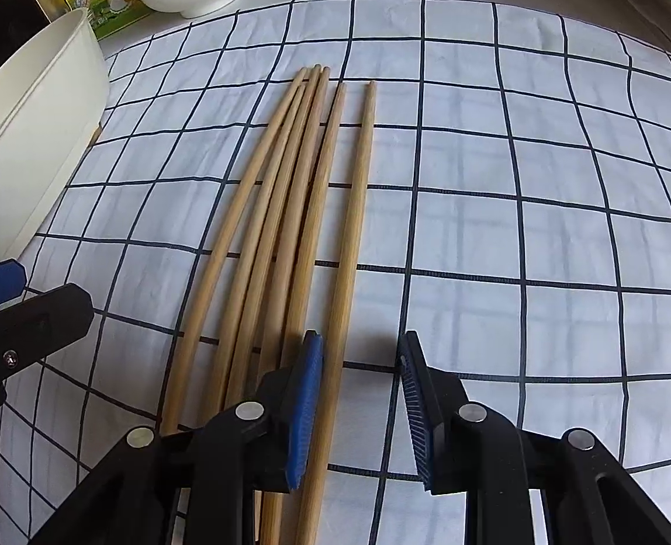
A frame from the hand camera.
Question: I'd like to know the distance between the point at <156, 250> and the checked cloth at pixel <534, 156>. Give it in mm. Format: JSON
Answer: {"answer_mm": 192}

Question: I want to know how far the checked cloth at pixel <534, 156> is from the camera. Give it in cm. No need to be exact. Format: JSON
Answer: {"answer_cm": 15}

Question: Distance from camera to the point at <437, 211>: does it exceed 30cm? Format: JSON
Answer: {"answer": false}

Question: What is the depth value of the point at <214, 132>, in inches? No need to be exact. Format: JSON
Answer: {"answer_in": 7}

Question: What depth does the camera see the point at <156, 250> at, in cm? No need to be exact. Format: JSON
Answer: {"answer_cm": 16}

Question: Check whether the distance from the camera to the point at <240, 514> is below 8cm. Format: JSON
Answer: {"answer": true}

